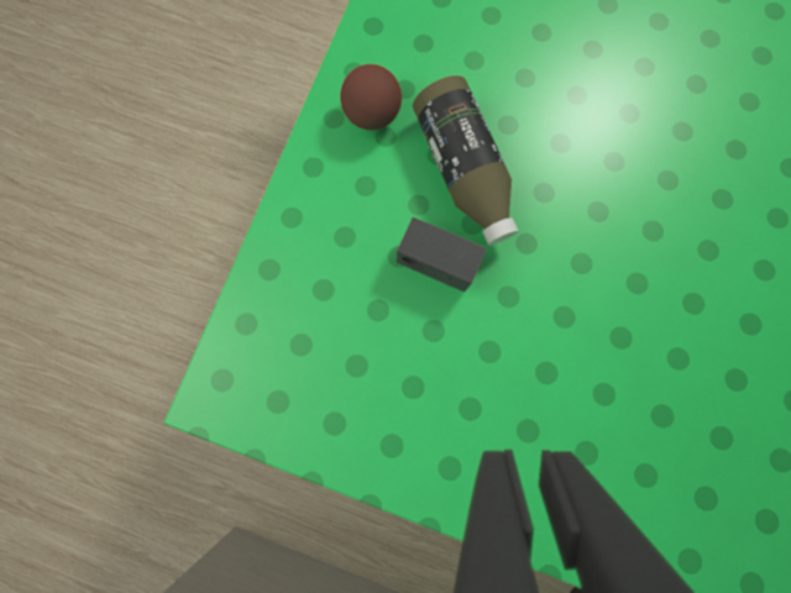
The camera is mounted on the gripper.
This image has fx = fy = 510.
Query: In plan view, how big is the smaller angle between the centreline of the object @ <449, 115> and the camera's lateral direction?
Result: About 68 deg.
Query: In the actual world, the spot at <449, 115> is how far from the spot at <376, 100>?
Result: About 7 cm.
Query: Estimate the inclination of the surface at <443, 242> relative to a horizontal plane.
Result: About 0 deg.
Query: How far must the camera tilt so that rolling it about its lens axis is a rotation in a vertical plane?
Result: About 80 deg.
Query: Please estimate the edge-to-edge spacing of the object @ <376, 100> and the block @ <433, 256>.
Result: About 10 cm.
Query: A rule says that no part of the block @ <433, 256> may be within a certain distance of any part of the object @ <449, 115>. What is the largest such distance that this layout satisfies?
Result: About 1 cm.
